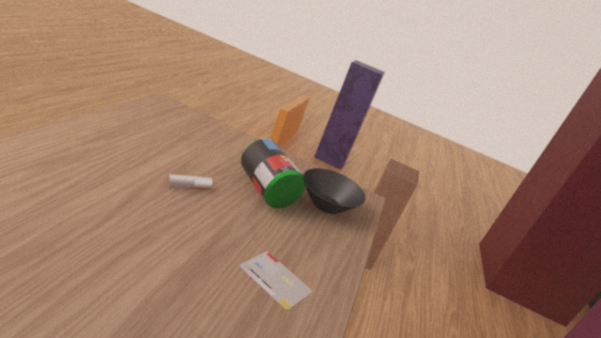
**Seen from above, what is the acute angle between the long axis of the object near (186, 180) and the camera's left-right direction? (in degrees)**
21°

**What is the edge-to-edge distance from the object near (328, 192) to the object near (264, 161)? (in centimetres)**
0.7 centimetres

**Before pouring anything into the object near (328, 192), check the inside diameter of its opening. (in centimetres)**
11.5 centimetres

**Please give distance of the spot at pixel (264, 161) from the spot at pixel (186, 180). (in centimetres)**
12.4 centimetres

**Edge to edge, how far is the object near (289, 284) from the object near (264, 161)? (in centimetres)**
9.9 centimetres

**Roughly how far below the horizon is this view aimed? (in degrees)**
26°

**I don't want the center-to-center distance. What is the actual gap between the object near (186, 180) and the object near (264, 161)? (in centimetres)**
6.4 centimetres

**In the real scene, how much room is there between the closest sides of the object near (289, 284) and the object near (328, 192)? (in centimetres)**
14.1 centimetres

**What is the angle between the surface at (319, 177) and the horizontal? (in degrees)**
52°

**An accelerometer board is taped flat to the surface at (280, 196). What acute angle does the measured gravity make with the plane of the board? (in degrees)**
0°

